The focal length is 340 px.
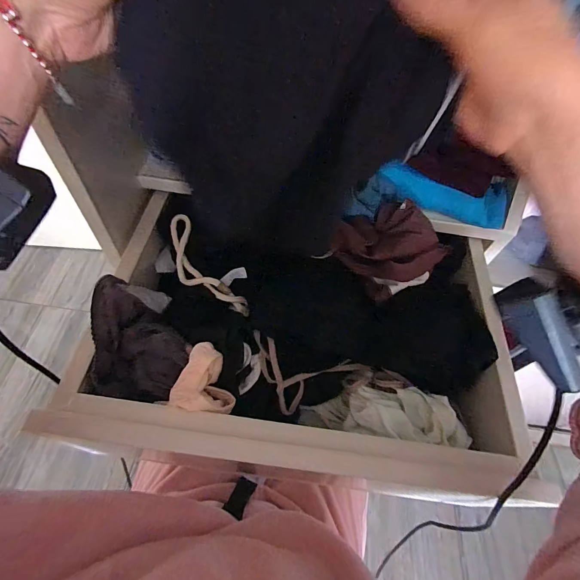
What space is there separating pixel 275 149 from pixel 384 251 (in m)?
0.17

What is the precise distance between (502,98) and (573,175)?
0.06 metres

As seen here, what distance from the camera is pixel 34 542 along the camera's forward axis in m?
0.22

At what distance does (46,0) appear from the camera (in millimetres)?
174

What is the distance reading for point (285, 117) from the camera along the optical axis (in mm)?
378

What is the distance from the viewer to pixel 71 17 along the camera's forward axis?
184 millimetres

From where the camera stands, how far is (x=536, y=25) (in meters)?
0.16

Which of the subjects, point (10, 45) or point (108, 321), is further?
point (108, 321)

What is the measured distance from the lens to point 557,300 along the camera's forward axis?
0.665 feet

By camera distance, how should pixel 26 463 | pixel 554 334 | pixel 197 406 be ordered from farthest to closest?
1. pixel 26 463
2. pixel 197 406
3. pixel 554 334

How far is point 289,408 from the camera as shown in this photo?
15.71 inches

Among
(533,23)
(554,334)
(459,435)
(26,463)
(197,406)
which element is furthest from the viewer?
(26,463)

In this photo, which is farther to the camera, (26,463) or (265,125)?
(26,463)

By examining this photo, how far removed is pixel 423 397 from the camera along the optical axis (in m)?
0.38

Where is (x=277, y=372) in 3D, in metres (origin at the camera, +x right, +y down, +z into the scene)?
(-0.015, 0.097, 0.400)

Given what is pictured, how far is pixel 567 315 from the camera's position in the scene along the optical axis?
7.91 inches

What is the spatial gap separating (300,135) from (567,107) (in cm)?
26.5

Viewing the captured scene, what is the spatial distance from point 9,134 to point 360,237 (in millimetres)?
316

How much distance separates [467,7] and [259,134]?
248mm

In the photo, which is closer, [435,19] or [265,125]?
[435,19]

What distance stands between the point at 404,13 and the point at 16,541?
1.229ft

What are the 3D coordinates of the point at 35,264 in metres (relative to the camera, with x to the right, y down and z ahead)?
(-0.820, -0.082, 1.099)

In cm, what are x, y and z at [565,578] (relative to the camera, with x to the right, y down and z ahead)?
(15.1, 15.8, 18.7)
